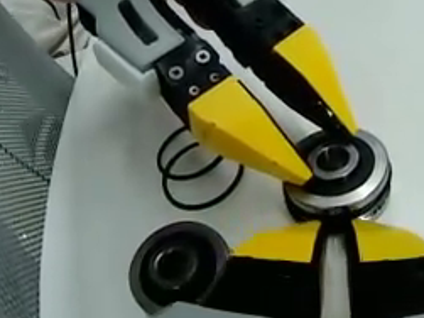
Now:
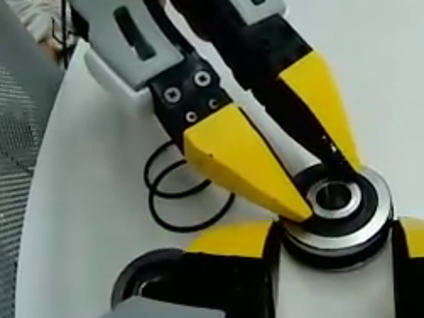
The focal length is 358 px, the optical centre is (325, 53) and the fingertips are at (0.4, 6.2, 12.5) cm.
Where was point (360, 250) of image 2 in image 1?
[358, 207]
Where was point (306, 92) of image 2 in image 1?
[300, 62]
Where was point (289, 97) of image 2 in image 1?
[284, 67]
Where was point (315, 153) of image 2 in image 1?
[313, 120]
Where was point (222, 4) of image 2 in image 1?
out of view
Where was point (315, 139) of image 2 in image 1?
[311, 105]
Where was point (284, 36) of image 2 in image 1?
[276, 13]
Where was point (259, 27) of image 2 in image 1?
[252, 7]
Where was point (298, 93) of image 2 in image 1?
[292, 64]
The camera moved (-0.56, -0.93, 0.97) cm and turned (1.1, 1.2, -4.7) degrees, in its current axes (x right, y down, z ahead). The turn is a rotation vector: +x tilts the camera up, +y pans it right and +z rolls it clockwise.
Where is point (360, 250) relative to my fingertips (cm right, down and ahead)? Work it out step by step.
Same point in image 1: (358, 207)
Lens distortion: too large to triangulate
Estimated depth ≈ 11.0 cm
Right of the camera ≈ 1.2 cm
Down from the camera ≈ 6.8 cm
Offset = (right, down, depth) - fingertips = (1.2, 6.8, 11.0) - (0.4, 6.2, 12.5) = (0.8, 0.6, -1.5) cm
Between the fingers? yes
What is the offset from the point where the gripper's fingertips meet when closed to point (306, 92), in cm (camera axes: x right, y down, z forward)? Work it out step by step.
Same point in image 1: (300, 62)
Lens distortion: small
Without the rotation = (300, 62) rotated by (-1.1, -1.2, 4.7) degrees = (292, 67)
Shift in y = 67 - 92 = -25 px
Pixels from centre = 67 - 53 = 14 px
Depth = (focal length · move down - pixels from centre · move ahead) / shift = (358 · (-0.93) - 14 · 0.97) / (-25) = (-332.94 - 13.58) / (-25) = -346.52 / (-25) = 13.9 cm
Right of the camera = (x - centre x) · depth / focal length = (306 - 325) · 13.9 / 358 = -0.7 cm
Down from the camera = (y - centre y) · depth / focal length = (92 - 53) · 13.9 / 358 = 1.5 cm
Offset = (right, down, depth) - fingertips = (-0.7, 1.5, 13.9) - (0.4, 6.2, 12.5) = (-1.1, -4.7, 1.4) cm
Between the fingers? no
